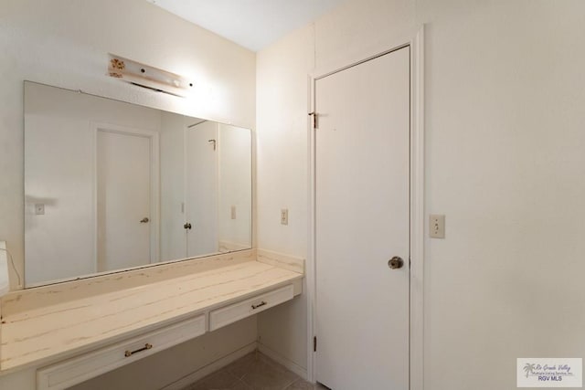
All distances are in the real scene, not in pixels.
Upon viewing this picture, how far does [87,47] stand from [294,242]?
1.75m

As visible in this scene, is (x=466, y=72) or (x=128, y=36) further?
(x=128, y=36)

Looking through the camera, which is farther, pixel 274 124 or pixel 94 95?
pixel 274 124

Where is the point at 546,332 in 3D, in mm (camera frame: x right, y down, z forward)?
(1017, 550, 1051)

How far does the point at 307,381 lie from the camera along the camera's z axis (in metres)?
1.88

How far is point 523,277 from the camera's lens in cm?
109

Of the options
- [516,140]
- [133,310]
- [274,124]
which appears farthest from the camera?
[274,124]

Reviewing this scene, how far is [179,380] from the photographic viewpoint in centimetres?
182

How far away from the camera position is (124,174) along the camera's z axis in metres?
1.62

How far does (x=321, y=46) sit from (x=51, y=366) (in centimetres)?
215

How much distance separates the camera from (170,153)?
6.00ft

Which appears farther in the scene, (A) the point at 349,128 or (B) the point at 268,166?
(B) the point at 268,166

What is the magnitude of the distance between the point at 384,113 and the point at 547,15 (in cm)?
71

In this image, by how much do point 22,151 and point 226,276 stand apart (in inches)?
51.6

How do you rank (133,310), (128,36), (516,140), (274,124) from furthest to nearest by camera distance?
1. (274,124)
2. (128,36)
3. (133,310)
4. (516,140)

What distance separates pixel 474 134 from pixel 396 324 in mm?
1063

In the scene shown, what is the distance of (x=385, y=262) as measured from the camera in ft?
4.96

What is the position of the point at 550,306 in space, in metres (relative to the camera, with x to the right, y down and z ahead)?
(1.02, 0.44, 1.04)

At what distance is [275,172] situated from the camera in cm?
214

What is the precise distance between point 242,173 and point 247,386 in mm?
1592

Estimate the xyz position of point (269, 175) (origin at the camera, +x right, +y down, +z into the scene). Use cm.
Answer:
(-19, -16, 219)

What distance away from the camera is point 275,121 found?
2133 millimetres

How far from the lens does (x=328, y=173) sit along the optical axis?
1779mm
